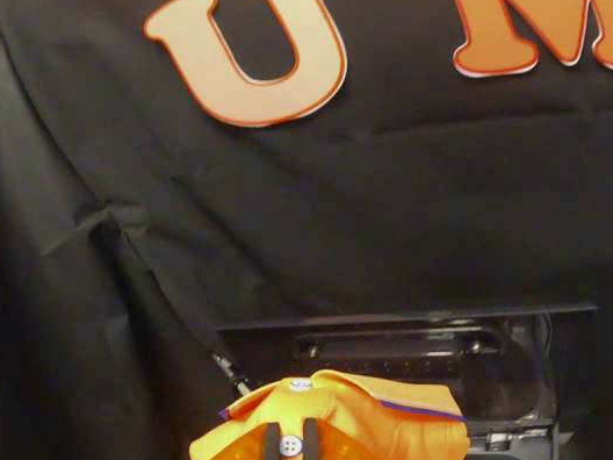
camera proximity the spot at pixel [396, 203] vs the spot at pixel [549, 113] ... The spot at pixel [549, 113]
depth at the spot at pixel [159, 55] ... 56.2 centimeters
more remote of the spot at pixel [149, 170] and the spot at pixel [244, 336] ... The spot at pixel [149, 170]
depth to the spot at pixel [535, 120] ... 45.0 centimeters
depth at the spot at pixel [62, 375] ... 57.3 centimeters
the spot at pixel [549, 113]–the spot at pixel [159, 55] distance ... 62.2 centimeters
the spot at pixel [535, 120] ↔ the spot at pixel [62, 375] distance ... 94.9 centimeters
